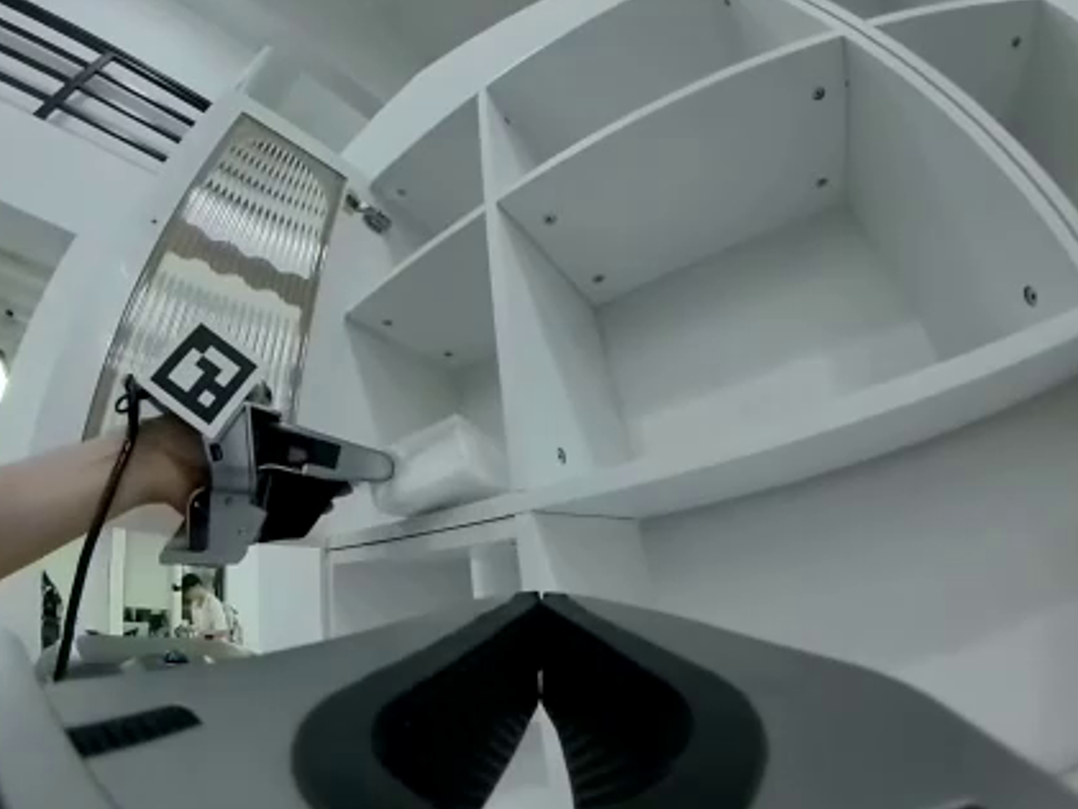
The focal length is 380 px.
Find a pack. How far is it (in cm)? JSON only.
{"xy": [441, 462], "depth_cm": 28.3}
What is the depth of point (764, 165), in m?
0.352
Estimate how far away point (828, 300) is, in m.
0.391
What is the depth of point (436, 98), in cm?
148.3
